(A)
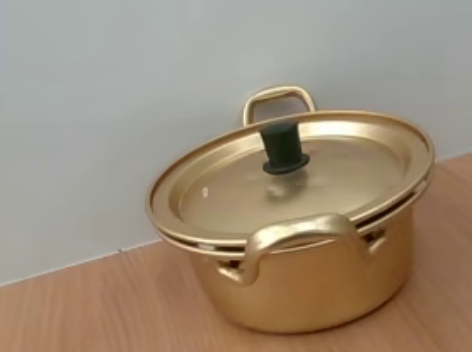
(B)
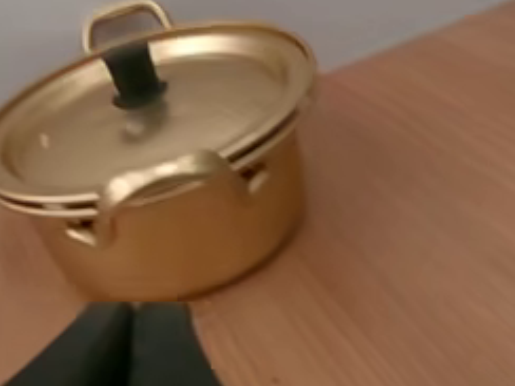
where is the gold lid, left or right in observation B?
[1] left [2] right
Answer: 1
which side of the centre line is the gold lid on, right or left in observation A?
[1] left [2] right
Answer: 2
